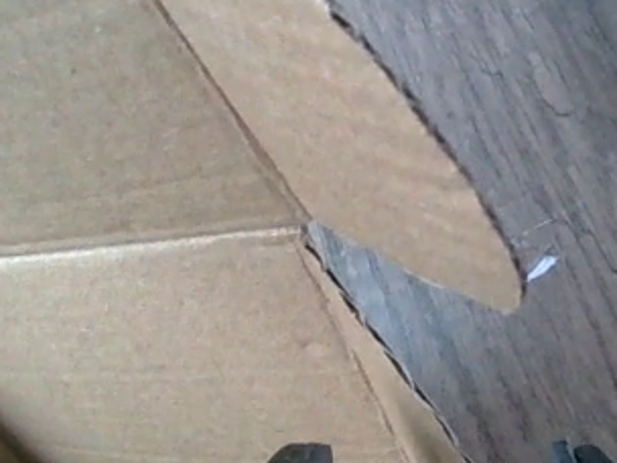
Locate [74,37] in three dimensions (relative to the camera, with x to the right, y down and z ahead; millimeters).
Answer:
(-25, -21, 90)

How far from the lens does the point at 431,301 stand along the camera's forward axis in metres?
0.209

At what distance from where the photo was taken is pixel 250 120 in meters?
0.088

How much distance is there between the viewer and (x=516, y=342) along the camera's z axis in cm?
19.3

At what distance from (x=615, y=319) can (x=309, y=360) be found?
0.297 ft

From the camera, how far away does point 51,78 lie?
0.096 m

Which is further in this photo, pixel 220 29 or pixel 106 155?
pixel 106 155

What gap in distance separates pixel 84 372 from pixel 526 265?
0.107 m

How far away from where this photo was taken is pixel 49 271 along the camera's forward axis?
134mm

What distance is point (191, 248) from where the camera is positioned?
11.6cm

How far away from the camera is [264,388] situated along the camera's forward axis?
13.5 centimetres

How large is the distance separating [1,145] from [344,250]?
0.130 meters

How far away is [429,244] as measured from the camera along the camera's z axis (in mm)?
78

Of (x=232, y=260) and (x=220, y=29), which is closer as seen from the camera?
(x=220, y=29)

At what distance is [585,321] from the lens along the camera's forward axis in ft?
0.604

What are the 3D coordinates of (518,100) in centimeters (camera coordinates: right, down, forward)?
(5.7, -3.6, 21.0)

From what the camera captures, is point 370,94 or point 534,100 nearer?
point 370,94

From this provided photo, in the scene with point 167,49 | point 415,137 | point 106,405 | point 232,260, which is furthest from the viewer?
point 106,405

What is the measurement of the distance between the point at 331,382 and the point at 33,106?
0.060 m

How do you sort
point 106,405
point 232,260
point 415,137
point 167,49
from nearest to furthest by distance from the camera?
point 415,137
point 167,49
point 232,260
point 106,405

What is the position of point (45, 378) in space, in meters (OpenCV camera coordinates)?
(-0.049, 0.028, 0.160)

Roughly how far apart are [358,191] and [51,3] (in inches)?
1.49

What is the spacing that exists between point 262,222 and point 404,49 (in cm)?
14.5
